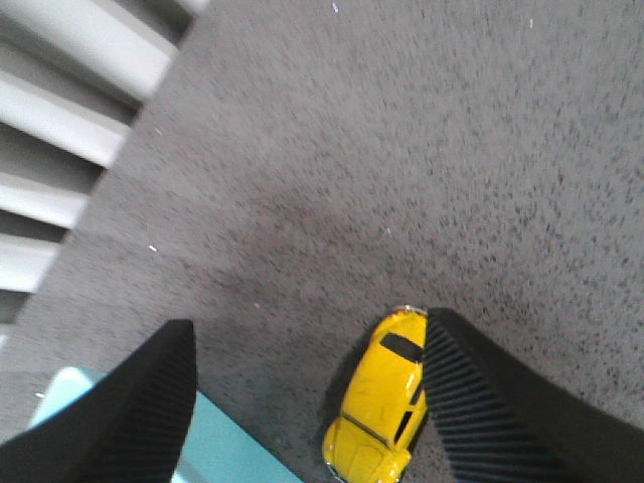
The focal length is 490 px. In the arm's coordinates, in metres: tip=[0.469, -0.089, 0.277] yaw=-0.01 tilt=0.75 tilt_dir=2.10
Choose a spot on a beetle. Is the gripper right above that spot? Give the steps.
Beetle: pixel (383, 407)
Going straight down, the gripper lands at: (461, 365)
Gap right in the picture ~ -0.039 m
Gap up in the picture ~ -0.024 m
Picture right, in the arm's axes = (cos(yaw), sin(yaw)) = (cos(-0.01), sin(-0.01)) = (1.000, -0.010)
Picture up, in the arm's axes = (-sin(yaw), cos(yaw)) = (0.010, 1.000)
Move = gap right * picture right + gap up * picture up = -0.039 * (1.000, -0.010) + (-0.024) * (0.010, 1.000) = (-0.039, -0.024) m
Target = tip + move = (0.469, -0.089) + (-0.039, -0.024) = (0.430, -0.113) m
Distance to move = sqrt((-0.039)**2 + (-0.024)**2) = 0.046 m
Lined up (within 0.02 m)? 0.046 >= 0.02, so no
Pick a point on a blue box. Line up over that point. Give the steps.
Blue box: pixel (237, 453)
Going straight down, the gripper lands at: (461, 365)
Gap right in the picture ~ -0.135 m
Gap up in the picture ~ -0.057 m
Picture right, in the arm's axes = (cos(yaw), sin(yaw)) = (cos(-0.01), sin(-0.01)) = (1.000, -0.010)
Picture up, in the arm's axes = (-sin(yaw), cos(yaw)) = (0.010, 1.000)
Move = gap right * picture right + gap up * picture up = -0.135 * (1.000, -0.010) + (-0.057) * (0.010, 1.000) = (-0.136, -0.056) m
Target = tip + move = (0.469, -0.089) + (-0.136, -0.056) = (0.333, -0.145) m
Distance to move = sqrt((-0.136)**2 + (-0.056)**2) = 0.147 m
Lined up before the move (within 0.02 m)? 0.147 >= 0.02, so no
